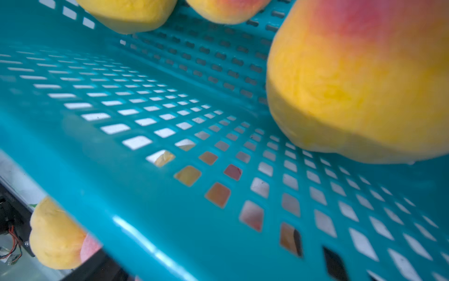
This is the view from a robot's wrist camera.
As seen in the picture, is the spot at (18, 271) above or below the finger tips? below
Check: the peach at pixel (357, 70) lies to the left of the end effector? no
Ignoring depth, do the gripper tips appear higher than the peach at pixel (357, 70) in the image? no
